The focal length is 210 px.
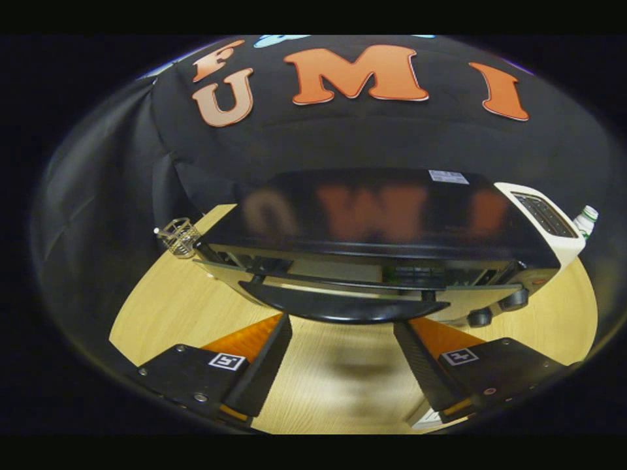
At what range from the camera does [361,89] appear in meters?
0.42

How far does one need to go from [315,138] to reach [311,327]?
1.882 feet

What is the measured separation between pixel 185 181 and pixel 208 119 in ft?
1.39

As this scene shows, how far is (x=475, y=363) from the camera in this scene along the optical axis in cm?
5.3

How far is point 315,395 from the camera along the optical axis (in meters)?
0.21

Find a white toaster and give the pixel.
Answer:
(546, 219)

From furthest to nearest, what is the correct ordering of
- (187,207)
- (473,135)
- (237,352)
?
(187,207)
(473,135)
(237,352)

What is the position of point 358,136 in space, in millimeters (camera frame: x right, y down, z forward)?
(118, -323, 541)

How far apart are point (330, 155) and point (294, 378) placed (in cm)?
64.5

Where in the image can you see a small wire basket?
(180,237)

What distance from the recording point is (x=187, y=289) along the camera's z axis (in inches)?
18.09

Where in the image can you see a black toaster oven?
(373, 222)

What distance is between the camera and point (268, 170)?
0.73 m

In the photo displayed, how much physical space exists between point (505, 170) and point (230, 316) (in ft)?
2.77

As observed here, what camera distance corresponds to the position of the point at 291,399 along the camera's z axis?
0.21 metres

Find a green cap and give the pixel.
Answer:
(586,219)

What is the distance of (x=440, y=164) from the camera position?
1.672ft

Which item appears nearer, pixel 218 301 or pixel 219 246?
pixel 219 246

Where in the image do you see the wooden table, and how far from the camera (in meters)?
(177, 307), 0.409 meters

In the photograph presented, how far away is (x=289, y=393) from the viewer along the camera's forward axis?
0.722 feet

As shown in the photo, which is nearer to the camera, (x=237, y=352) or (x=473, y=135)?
(x=237, y=352)

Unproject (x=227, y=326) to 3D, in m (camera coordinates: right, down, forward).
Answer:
(-0.168, 0.192, 0.347)
